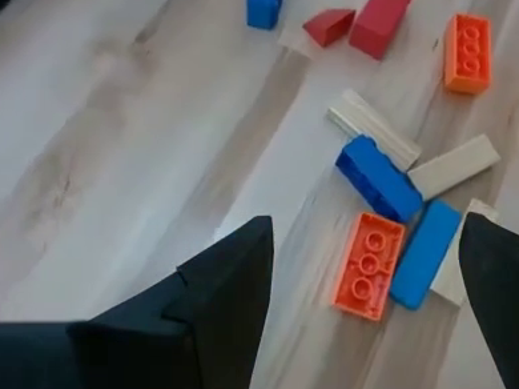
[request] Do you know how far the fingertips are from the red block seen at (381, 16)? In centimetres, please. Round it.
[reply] 27
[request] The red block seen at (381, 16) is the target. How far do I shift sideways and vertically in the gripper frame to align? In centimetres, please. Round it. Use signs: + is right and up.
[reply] [+3, +5]
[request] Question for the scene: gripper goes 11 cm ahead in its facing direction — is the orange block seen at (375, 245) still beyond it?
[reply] yep
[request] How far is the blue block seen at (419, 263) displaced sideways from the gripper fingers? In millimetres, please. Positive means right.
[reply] +54
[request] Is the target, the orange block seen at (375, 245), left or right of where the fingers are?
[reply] right
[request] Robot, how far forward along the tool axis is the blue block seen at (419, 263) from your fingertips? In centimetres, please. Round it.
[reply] 16
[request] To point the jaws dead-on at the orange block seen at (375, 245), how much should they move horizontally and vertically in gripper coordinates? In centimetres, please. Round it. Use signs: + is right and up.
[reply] [+2, -10]
